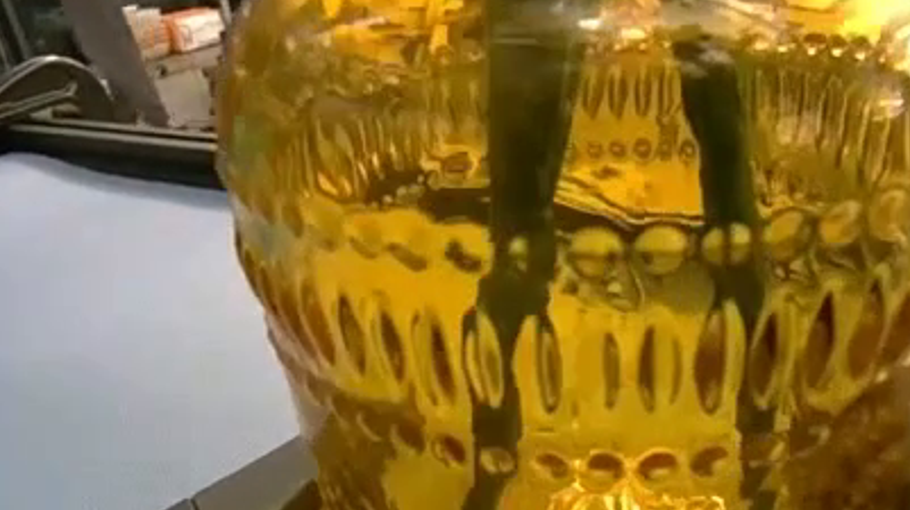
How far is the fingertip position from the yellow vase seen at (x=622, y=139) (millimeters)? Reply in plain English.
From the fingertips, the distance to the yellow vase seen at (x=622, y=139) comes to 63 millimeters.

